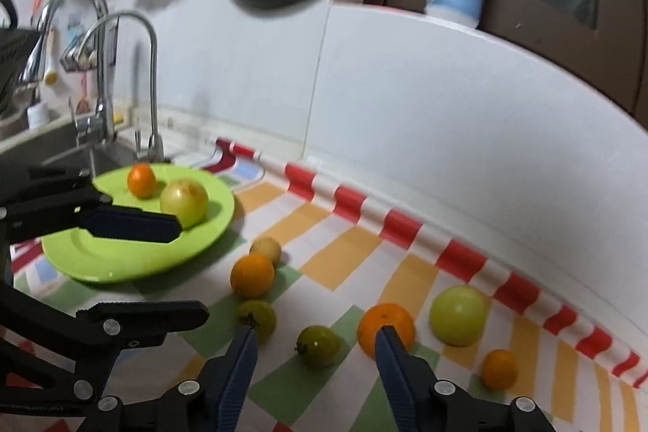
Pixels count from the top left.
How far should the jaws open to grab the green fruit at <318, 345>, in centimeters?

I'd put it at 2.7 centimeters.

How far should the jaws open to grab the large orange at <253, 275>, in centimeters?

I'd put it at 3.2 centimeters.

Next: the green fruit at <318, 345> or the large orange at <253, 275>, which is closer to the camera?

The green fruit, it seems.

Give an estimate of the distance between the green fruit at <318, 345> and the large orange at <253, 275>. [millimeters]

Roughly 72 millimeters.

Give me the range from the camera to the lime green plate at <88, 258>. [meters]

Looks like 0.203 meters.

